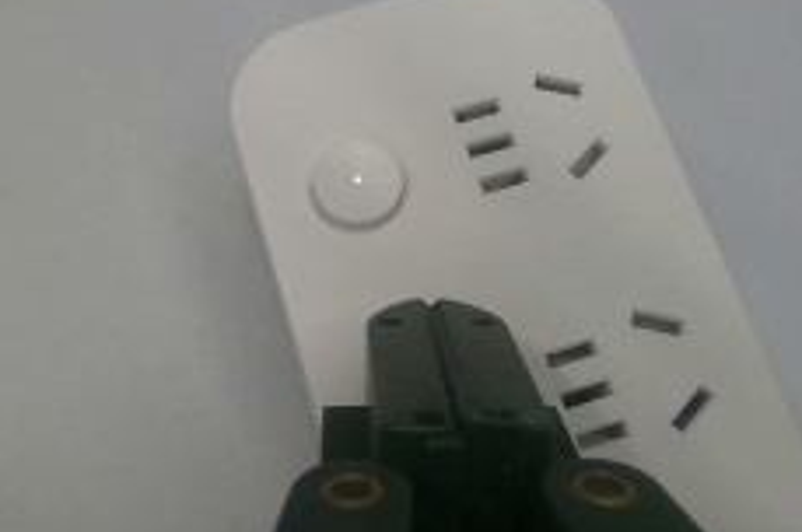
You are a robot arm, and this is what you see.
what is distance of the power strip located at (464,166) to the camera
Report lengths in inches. 5 in
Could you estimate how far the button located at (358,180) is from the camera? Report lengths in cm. 12 cm
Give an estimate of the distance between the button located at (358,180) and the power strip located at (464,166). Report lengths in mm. 17 mm
